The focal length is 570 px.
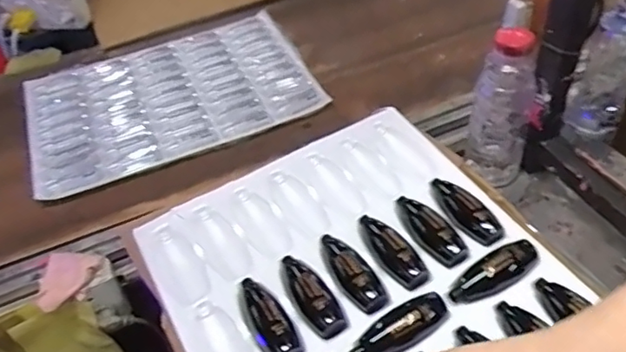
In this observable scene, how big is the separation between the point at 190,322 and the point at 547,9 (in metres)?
0.500

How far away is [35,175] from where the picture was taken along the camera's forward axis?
2.914 feet

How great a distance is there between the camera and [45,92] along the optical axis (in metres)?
1.048

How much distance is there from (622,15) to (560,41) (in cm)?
6.7

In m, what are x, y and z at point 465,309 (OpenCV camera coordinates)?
(0.152, 0.133, 0.562)

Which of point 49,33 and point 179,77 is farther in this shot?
point 49,33

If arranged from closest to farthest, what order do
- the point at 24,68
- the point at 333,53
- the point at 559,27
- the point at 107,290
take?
the point at 559,27, the point at 107,290, the point at 333,53, the point at 24,68

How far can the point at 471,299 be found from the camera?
57.2 centimetres

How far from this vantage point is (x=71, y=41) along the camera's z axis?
1216 millimetres

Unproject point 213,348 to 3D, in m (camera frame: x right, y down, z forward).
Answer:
(-0.101, 0.175, 0.577)

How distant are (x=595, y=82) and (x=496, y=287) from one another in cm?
25.8

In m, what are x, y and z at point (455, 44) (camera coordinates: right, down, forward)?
(0.265, -0.245, 1.050)

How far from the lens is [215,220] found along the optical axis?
0.688 metres

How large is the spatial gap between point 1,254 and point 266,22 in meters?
0.635

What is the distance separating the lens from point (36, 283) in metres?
0.732

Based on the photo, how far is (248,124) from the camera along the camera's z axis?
0.901 m

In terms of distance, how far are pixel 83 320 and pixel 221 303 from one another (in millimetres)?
244

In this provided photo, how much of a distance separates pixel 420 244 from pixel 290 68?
470mm

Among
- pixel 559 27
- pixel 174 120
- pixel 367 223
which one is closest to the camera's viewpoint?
pixel 559 27

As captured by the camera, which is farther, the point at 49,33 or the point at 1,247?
the point at 49,33

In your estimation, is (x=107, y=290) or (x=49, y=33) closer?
(x=107, y=290)

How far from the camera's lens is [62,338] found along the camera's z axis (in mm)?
748

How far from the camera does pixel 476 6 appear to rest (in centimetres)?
114.8
